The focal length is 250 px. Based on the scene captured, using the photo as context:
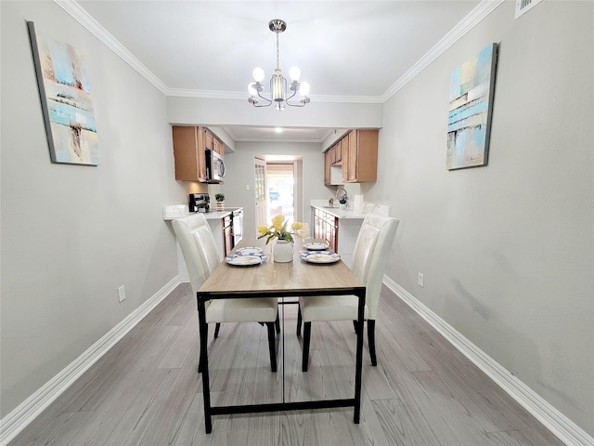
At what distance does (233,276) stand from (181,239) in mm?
464

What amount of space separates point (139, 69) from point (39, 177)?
1602 mm

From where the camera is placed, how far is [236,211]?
433cm

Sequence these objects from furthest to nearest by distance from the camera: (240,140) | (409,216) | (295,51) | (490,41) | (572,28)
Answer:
(240,140)
(409,216)
(295,51)
(490,41)
(572,28)

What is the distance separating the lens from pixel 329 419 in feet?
4.31

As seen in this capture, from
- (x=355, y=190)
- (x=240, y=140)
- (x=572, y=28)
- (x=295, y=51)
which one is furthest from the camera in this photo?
(x=240, y=140)

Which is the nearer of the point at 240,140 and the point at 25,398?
the point at 25,398

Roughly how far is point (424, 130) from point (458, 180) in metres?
0.70

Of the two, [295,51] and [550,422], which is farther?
[295,51]

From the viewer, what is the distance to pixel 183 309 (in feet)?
8.28

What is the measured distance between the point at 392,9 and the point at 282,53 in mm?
933

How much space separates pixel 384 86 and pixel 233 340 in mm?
3123

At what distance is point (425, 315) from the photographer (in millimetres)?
2330

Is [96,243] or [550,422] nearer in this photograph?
[550,422]

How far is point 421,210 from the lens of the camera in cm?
242

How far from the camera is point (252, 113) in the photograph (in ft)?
10.1

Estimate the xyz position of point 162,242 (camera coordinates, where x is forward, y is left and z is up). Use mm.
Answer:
(2869, 1562, -222)

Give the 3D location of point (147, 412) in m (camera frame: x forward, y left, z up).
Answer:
(1.35, 0.82, -1.04)

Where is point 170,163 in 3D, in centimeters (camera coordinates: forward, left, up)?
(310, 160, 74)

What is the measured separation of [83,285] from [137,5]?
1921 mm

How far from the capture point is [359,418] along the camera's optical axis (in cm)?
131

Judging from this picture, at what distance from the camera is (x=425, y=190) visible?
2.35m

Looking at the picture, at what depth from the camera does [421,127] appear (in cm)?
238
